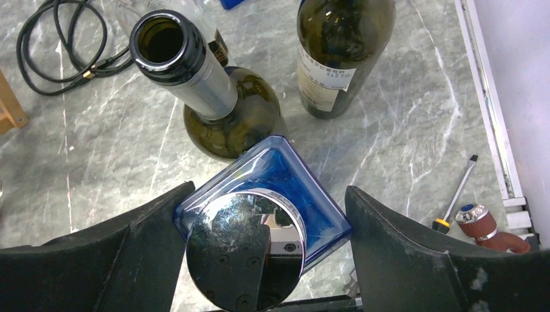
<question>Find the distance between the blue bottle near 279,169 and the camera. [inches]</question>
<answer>4.7 inches</answer>
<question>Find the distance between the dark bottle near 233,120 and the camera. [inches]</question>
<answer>7.2 inches</answer>
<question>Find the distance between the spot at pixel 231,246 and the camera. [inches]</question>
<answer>4.0 inches</answer>
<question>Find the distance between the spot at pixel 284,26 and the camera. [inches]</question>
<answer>16.3 inches</answer>
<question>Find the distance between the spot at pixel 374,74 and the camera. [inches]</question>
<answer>15.5 inches</answer>
